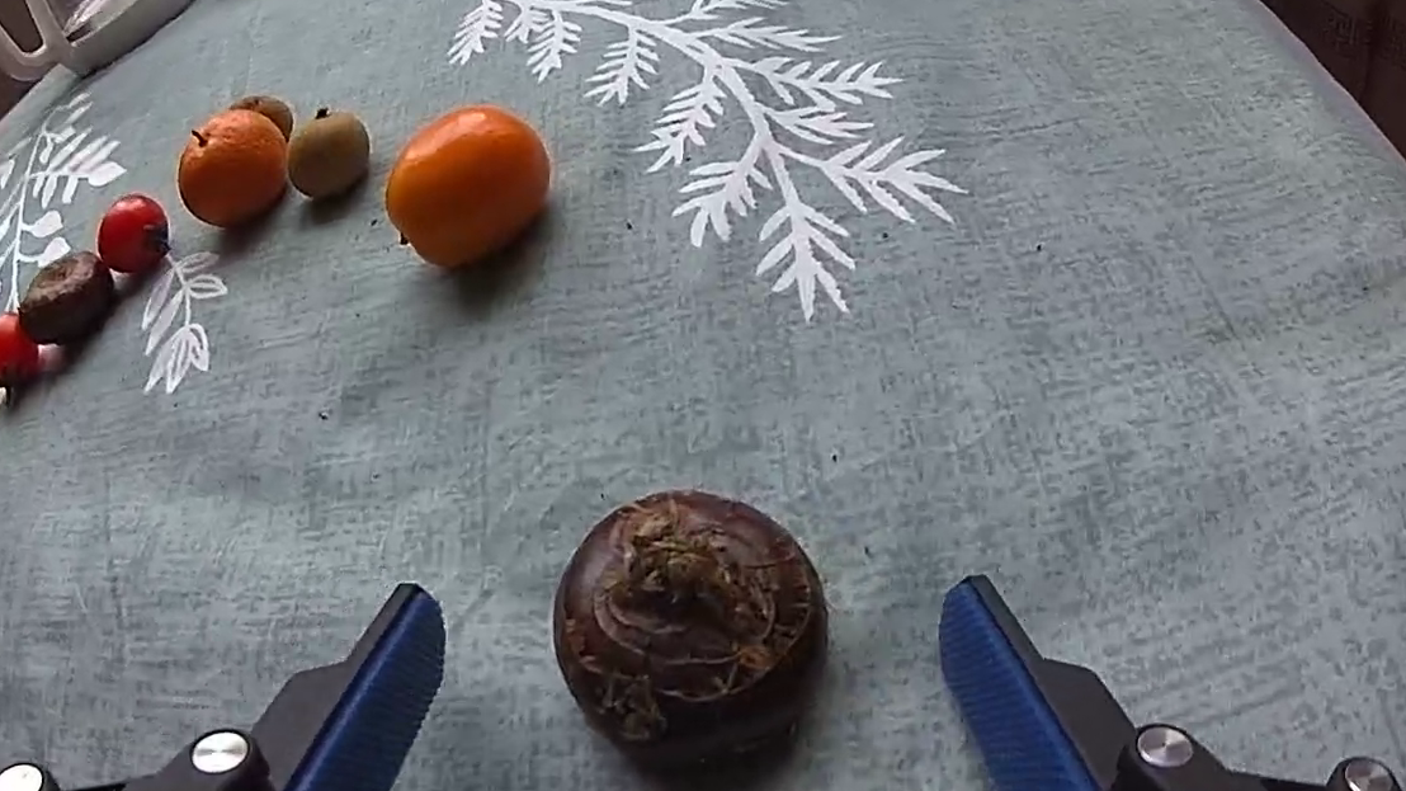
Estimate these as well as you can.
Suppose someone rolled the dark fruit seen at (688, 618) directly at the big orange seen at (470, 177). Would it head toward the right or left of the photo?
left
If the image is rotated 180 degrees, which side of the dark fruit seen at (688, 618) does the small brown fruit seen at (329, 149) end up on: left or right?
right
